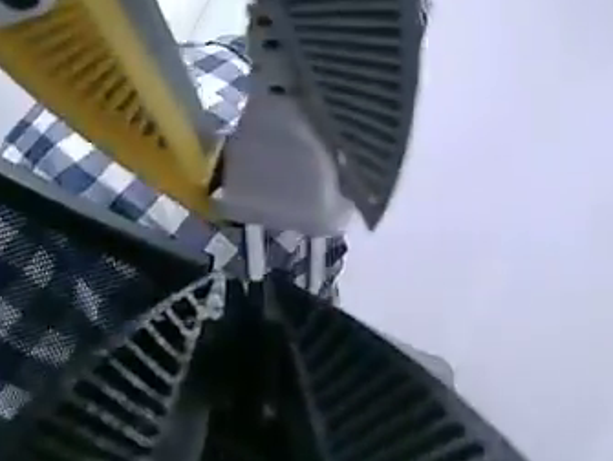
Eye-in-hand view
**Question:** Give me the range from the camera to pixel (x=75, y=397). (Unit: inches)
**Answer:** roughly 4 in

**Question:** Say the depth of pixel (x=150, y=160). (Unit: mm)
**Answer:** roughly 151 mm

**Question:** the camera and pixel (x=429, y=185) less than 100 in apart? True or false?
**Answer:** true

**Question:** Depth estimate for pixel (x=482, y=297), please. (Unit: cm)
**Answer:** roughly 173 cm

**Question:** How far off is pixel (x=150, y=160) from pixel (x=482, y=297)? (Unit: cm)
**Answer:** roughly 164 cm

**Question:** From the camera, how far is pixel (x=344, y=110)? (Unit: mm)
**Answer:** roughly 139 mm

